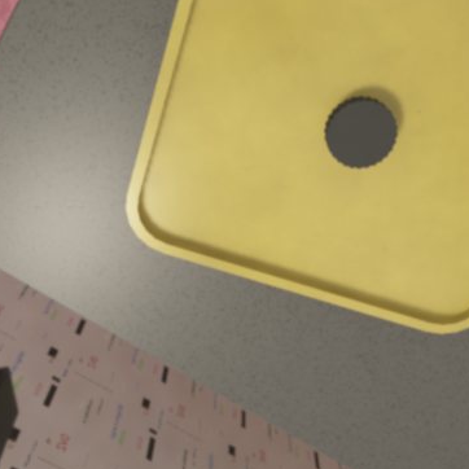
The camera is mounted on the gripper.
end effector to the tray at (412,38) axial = 10 in
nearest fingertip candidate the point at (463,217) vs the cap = the cap
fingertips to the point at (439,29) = 12 in
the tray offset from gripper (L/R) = 4 in to the right
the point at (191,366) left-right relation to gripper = left
